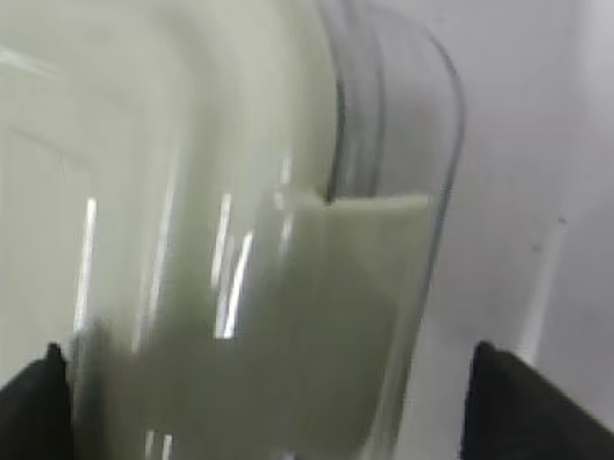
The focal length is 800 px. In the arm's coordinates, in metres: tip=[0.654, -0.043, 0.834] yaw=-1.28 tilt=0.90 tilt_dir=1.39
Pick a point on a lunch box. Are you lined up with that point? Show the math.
Lunch box: pixel (190, 277)
Where the gripper would land if lowered straight down: (266, 400)
Error right in the picture: about 0.009 m, ignoring height (the point only appears left of the landing spot because of the viewpoint)
Error up in the picture: about 0.021 m
Picture right, in the arm's axes = (cos(yaw), sin(yaw)) = (cos(-1.28), sin(-1.28)) = (0.287, -0.958)
Picture up, in the arm's axes = (-sin(yaw), cos(yaw)) = (0.958, 0.287)
Move = error right * picture right + error up * picture up = 0.009 * (0.287, -0.958) + 0.021 * (0.958, 0.287) = (0.023, -0.003) m
Target = tip + move = (0.654, -0.043) + (0.023, -0.003) = (0.677, -0.046) m
Distance to move = sqrt(0.023^2 + (-0.003)^2) = 0.023 m
Lined up (within 0.02 m)? 0.023 >= 0.02, so no
